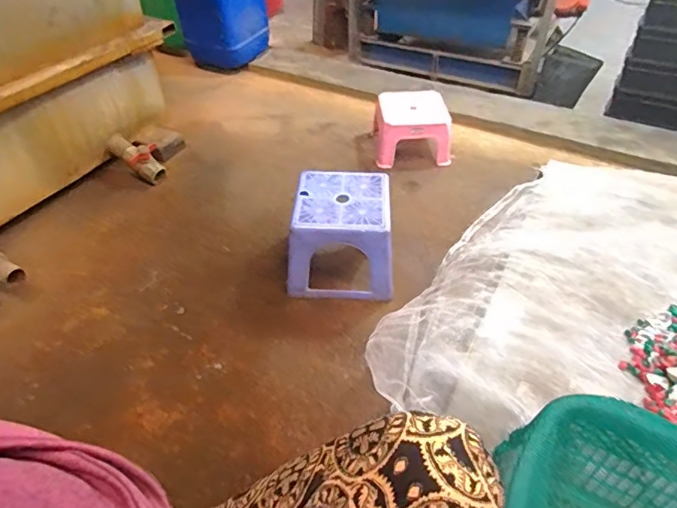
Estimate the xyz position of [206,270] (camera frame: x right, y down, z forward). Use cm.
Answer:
(-33.6, 4.3, 122.1)

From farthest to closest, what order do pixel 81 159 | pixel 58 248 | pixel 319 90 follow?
pixel 319 90
pixel 81 159
pixel 58 248

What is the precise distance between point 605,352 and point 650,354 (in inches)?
3.14

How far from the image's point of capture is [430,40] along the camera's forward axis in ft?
7.425

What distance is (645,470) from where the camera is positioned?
62.3 centimetres

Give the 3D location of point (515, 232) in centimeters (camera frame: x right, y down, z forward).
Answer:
(39.5, -4.8, 107.4)

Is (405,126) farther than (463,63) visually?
No

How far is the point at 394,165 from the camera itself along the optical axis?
5.222ft

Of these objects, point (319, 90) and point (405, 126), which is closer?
point (405, 126)

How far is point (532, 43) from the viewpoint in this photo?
2042 mm

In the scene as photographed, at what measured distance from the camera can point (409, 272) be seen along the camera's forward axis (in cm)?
123.6

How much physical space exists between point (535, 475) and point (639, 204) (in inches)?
35.03

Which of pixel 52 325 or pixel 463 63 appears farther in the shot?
pixel 463 63

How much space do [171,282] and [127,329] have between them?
15.6 cm

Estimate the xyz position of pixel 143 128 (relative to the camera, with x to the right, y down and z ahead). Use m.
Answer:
(-0.675, -0.435, 1.659)

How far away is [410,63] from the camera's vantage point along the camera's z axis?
2.281 meters

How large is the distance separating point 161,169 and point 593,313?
1.248m

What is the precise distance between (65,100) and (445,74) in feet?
5.173

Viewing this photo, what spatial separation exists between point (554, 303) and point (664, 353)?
200 millimetres

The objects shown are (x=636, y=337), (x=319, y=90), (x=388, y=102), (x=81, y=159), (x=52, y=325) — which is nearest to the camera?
(x=636, y=337)

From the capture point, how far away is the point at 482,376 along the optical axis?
2.716ft

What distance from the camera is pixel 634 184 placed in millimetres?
1259

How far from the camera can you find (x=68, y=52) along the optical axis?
129.2 centimetres
